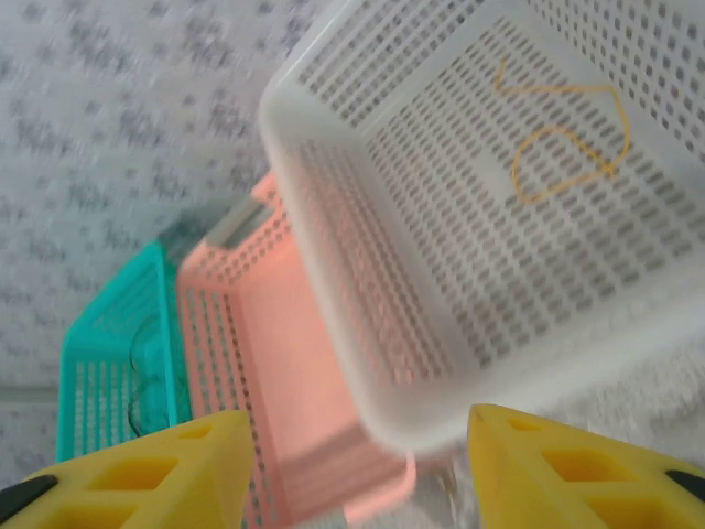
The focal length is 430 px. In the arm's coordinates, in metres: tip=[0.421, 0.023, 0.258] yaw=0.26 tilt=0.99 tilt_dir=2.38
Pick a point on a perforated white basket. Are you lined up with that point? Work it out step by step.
Perforated white basket: pixel (362, 252)
Going straight down, the gripper lands at: (599, 419)
Error right in the picture ≈ -0.134 m
Error up in the picture ≈ 0.130 m
Picture right, in the arm's axes = (cos(yaw), sin(yaw)) = (cos(0.26), sin(0.26)) = (0.966, 0.257)
Picture up, in the arm's axes = (-sin(yaw), cos(yaw)) = (-0.257, 0.966)
Move = error right * picture right + error up * picture up = -0.134 * (0.966, 0.257) + 0.130 * (-0.257, 0.966) = (-0.163, 0.091) m
Goal = tip + move = (0.421, 0.023) + (-0.163, 0.091) = (0.258, 0.114) m
Length of the move = sqrt((-0.163)^2 + 0.091^2) = 0.187 m
Lined up (within 0.02 m)? 0.187 >= 0.02, so no
